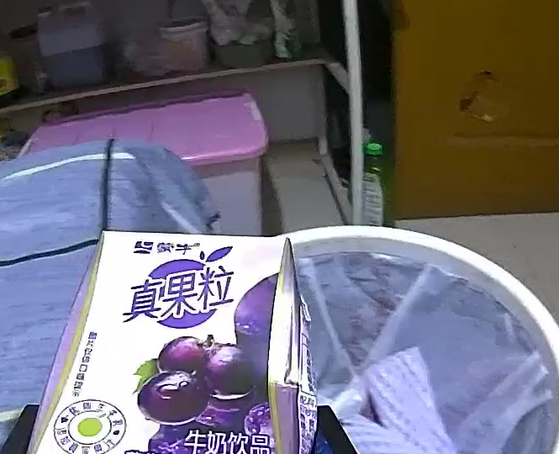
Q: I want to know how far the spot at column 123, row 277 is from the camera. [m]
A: 0.118
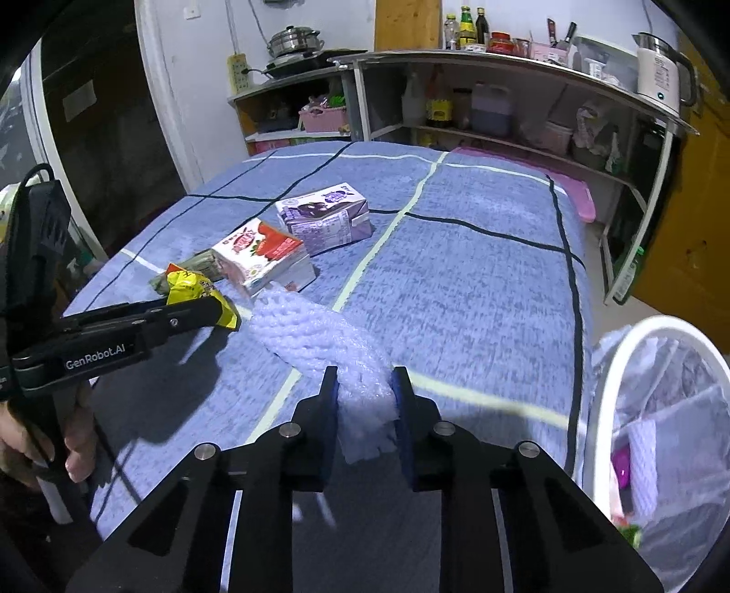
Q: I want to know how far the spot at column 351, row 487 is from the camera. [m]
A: 0.111
